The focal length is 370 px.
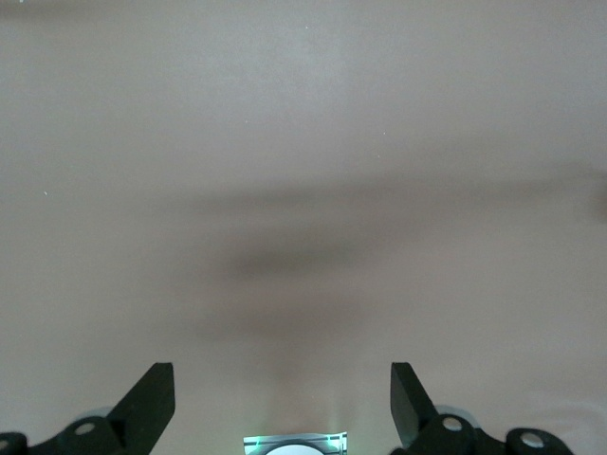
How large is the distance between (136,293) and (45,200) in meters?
0.188

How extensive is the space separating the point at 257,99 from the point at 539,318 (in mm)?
591

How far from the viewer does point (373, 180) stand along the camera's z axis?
0.544 meters

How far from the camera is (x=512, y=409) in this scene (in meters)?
0.698

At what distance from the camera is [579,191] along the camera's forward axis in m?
0.561

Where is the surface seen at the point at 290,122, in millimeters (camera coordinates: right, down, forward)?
(-22, -152, 512)

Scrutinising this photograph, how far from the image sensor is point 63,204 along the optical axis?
1.756ft

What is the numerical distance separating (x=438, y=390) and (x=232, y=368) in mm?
378

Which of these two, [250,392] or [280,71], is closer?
[280,71]

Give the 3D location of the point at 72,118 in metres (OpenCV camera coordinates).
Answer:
(-0.320, -0.155, 0.498)

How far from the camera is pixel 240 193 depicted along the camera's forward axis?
21.33 inches

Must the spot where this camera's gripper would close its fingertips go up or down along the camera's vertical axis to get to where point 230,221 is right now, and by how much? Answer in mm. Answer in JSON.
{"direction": "up", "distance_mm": 78}

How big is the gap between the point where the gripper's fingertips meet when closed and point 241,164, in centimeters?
40.6

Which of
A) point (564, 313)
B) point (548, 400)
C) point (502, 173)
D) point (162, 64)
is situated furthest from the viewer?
point (548, 400)

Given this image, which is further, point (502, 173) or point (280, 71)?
point (502, 173)

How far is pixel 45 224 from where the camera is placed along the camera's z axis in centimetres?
54.4

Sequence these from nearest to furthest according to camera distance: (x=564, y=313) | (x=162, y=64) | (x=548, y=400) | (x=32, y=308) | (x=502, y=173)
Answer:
(x=162, y=64) → (x=502, y=173) → (x=32, y=308) → (x=564, y=313) → (x=548, y=400)

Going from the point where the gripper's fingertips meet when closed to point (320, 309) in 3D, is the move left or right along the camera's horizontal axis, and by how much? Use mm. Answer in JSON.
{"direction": "right", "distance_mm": 33}

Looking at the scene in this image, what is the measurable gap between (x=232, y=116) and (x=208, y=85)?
0.164 feet

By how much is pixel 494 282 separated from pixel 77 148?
0.672 metres

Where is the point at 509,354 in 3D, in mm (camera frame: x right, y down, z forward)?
(366, 222, 656)

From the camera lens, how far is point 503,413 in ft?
2.296

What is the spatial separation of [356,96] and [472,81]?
0.535ft

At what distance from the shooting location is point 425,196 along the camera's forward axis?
21.85 inches

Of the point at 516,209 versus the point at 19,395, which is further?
the point at 19,395

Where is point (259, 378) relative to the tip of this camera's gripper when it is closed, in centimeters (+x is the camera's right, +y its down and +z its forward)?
(-7.3, 19.9, 48.6)

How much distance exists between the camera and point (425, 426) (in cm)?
11.0
